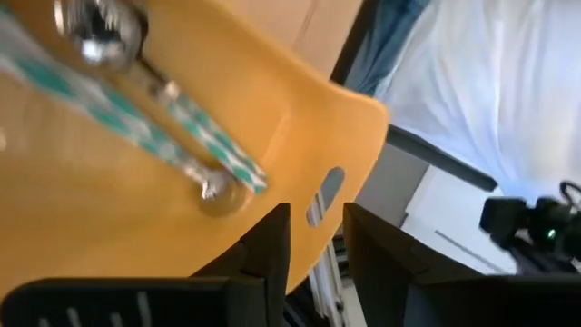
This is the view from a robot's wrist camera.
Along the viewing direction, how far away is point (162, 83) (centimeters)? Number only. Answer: 14.9
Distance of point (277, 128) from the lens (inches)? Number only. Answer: 8.8
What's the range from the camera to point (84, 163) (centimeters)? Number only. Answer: 15.0
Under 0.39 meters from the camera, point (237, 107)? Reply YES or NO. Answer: YES.
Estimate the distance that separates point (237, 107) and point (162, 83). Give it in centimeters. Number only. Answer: 5.3
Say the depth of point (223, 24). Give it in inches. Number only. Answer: 6.3
